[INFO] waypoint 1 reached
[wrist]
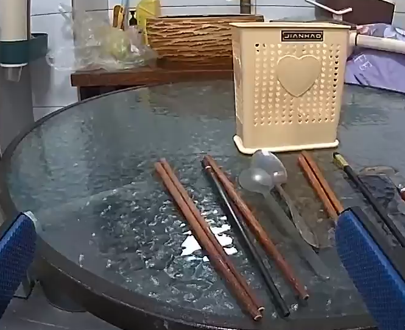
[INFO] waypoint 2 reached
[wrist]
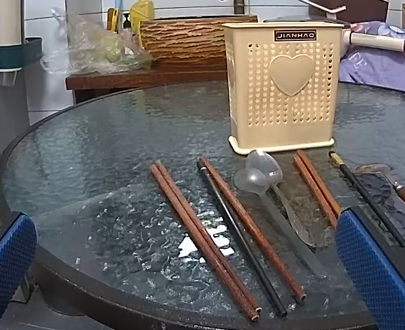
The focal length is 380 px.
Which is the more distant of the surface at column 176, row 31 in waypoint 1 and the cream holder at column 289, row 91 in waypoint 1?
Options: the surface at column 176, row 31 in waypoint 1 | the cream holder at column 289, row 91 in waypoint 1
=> the surface at column 176, row 31 in waypoint 1
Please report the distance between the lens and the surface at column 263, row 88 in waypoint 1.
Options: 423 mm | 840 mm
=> 423 mm
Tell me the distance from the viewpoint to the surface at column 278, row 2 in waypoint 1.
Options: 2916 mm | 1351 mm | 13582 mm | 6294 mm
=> 1351 mm
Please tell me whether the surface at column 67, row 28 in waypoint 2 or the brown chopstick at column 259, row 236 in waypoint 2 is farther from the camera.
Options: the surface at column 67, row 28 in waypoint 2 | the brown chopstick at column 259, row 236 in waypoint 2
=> the surface at column 67, row 28 in waypoint 2
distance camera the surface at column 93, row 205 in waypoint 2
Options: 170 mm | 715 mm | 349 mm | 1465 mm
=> 349 mm
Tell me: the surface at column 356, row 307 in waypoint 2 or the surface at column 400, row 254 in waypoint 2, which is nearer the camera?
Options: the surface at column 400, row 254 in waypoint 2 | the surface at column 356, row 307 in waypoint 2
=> the surface at column 400, row 254 in waypoint 2
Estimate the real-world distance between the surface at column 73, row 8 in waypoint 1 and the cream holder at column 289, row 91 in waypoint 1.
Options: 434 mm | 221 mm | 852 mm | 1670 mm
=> 852 mm
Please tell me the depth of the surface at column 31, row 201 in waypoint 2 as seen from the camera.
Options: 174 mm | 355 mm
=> 355 mm
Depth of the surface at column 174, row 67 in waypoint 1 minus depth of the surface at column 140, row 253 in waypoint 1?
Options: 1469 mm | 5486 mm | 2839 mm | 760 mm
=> 760 mm
